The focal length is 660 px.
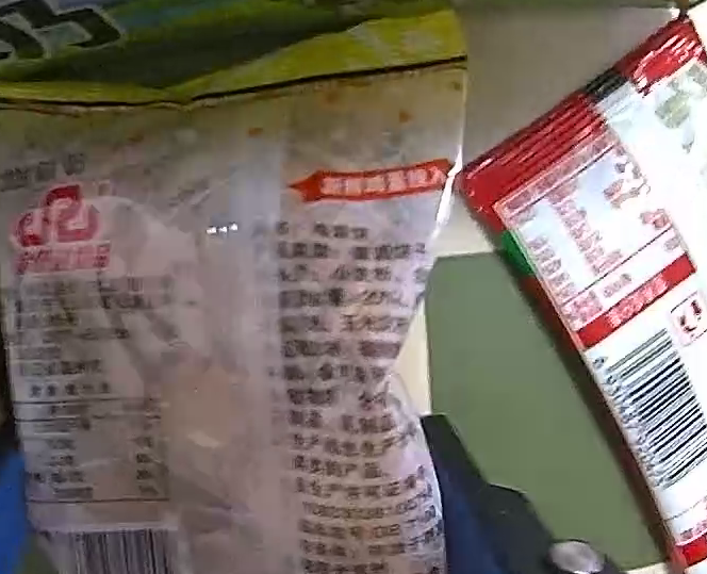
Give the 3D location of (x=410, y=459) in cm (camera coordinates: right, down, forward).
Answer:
(0.9, 2.7, 10.1)

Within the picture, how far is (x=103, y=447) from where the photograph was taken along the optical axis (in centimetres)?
10.3

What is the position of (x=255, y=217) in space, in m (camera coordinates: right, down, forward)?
(-0.015, -0.011, 0.100)

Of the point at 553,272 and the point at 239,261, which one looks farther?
the point at 553,272

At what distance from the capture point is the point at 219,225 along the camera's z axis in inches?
3.92

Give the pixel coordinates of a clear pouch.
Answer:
(230, 342)

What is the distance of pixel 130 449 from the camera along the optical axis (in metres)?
0.103

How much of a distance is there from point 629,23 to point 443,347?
0.254 ft

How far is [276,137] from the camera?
105 millimetres

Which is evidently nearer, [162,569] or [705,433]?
[162,569]

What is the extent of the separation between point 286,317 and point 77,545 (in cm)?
5.7

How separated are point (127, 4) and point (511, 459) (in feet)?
0.365

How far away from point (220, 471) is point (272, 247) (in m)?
0.038

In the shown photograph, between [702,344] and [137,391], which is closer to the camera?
[137,391]

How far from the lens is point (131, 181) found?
0.331 ft

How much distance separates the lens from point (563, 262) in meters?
0.123

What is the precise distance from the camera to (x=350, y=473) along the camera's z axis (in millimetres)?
102

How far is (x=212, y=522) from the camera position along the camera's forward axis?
4.12 inches
